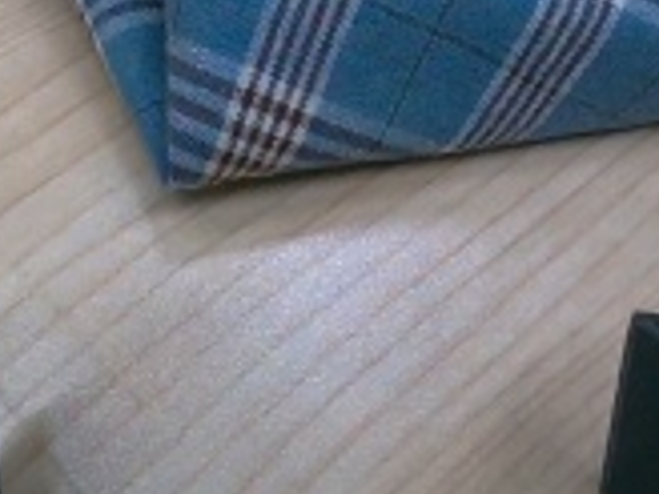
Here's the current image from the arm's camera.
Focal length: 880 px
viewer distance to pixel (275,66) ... 11.9 cm
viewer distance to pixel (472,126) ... 13.1 cm
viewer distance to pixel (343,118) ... 12.4 cm
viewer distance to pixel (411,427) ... 11.0 cm
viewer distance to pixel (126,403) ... 10.6 cm
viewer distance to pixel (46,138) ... 12.7 cm
